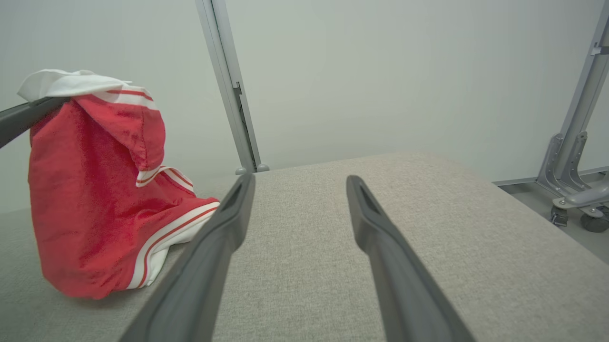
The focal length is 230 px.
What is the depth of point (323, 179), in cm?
38.7
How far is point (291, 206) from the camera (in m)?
0.32
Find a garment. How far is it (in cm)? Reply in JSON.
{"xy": [117, 207], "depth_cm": 22.4}
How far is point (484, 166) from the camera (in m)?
0.77
